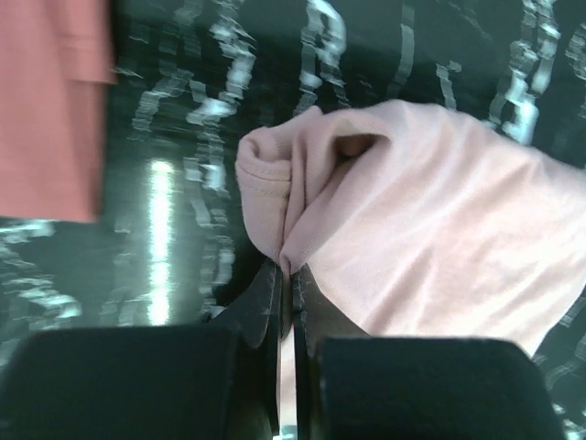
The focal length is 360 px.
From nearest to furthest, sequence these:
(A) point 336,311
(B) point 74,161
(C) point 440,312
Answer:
(A) point 336,311 < (B) point 74,161 < (C) point 440,312

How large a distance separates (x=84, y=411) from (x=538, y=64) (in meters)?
0.28

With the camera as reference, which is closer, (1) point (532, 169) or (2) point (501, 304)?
(1) point (532, 169)

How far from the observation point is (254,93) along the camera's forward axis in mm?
204

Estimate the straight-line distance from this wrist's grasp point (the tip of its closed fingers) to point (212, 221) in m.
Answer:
0.09

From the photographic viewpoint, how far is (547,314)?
9.98 inches

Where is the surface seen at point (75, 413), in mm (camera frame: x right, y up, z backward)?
(-18, -16, -30)

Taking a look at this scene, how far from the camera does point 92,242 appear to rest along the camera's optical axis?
21.9 cm

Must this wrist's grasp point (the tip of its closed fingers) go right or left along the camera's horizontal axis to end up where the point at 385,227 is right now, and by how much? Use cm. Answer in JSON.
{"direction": "right", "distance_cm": 4.7}

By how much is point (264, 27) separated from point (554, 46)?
0.580 ft

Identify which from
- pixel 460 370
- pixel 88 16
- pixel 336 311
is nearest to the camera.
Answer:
pixel 460 370

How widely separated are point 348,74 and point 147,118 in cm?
11.8

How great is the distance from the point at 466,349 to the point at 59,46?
212mm

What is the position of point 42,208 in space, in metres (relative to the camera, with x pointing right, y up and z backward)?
(-0.141, 0.008, -0.198)

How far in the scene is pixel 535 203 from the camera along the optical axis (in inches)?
8.66

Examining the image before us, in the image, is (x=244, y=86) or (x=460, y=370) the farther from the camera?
(x=244, y=86)

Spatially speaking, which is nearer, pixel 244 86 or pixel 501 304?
pixel 244 86

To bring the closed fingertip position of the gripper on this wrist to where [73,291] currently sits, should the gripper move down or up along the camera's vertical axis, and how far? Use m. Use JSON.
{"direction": "down", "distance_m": 0.025}

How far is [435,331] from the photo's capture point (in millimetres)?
227

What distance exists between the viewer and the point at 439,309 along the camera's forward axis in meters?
0.22

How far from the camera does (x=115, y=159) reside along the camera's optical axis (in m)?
0.20

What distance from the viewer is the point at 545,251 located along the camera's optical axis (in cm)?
23.6

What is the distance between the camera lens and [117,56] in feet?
0.62

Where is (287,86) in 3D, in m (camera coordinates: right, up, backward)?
(-0.004, 0.079, -0.205)

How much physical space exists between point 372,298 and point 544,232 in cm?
13.1

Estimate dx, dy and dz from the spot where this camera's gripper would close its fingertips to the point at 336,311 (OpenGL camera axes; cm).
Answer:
(1.3, -0.3, 5.9)

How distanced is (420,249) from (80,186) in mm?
194
